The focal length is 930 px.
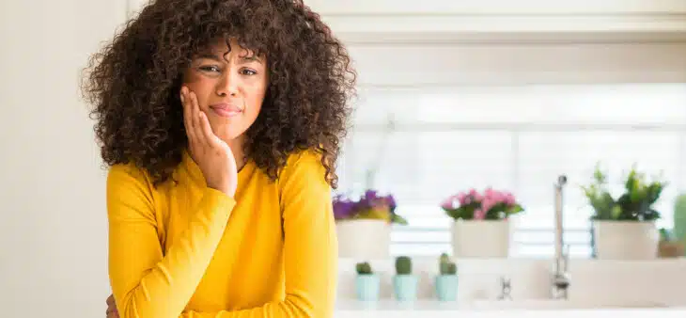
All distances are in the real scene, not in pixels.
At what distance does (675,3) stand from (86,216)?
6.29 ft

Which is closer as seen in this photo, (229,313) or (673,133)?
(229,313)

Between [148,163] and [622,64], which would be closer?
[148,163]

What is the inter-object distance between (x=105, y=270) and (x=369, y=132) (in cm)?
103

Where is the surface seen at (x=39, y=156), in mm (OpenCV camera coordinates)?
(-904, -7, 2779)

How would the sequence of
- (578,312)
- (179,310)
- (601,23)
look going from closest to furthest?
(179,310) < (578,312) < (601,23)

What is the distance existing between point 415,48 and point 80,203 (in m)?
1.22

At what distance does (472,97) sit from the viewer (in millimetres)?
3271

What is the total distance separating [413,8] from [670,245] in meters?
1.18

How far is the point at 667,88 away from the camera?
10.7 ft

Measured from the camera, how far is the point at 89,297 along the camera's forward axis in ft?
9.10

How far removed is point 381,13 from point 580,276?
1063mm

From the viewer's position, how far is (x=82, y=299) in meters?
2.77

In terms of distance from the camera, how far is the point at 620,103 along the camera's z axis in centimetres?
326

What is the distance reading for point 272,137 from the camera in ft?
5.26

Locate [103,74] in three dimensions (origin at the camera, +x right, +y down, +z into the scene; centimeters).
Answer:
(-43, -15, 169)

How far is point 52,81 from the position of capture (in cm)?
278

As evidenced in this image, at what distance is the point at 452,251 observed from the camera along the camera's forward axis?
10.3 ft

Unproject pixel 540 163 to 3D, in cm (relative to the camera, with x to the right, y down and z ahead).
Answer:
(69, 1, 324)

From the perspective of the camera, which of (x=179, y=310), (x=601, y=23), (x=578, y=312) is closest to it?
(x=179, y=310)

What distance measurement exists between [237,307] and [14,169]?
1.45m

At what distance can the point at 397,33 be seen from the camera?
117 inches

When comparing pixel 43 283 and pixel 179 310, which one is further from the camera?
pixel 43 283
